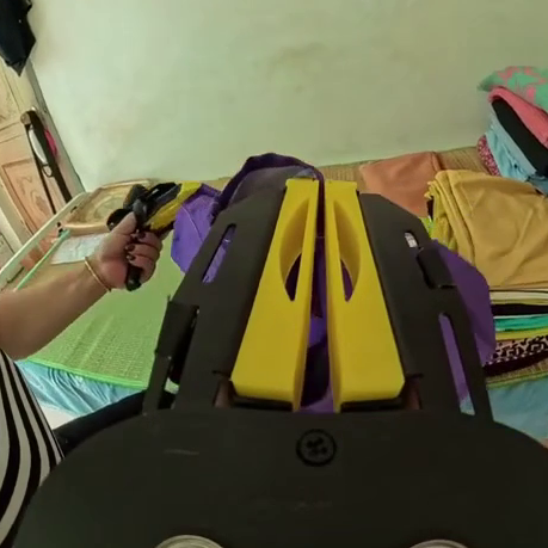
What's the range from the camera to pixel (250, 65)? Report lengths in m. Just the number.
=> 1.052
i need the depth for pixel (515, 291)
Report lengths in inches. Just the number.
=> 16.8
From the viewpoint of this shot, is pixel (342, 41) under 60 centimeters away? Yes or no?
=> No
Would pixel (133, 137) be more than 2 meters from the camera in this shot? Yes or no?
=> No
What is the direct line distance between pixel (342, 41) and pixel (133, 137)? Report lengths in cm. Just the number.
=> 100.5
